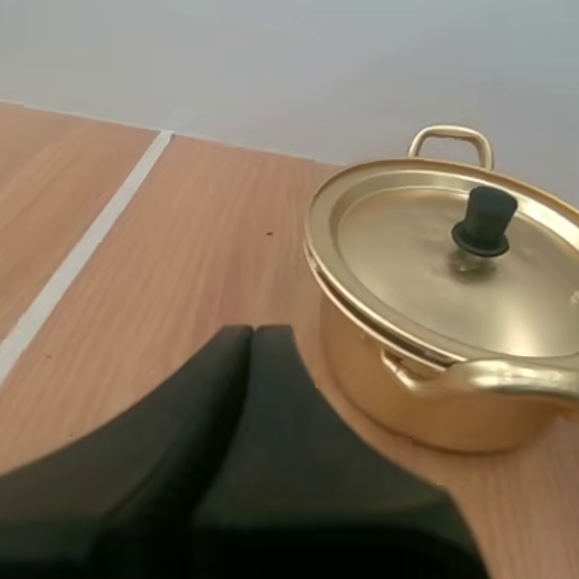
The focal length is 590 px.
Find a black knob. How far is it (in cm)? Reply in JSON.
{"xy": [485, 223], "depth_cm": 27.3}
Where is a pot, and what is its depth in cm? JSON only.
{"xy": [467, 309], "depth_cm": 24.7}
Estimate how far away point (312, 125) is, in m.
0.480
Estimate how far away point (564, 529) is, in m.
0.247
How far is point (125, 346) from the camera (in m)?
0.294
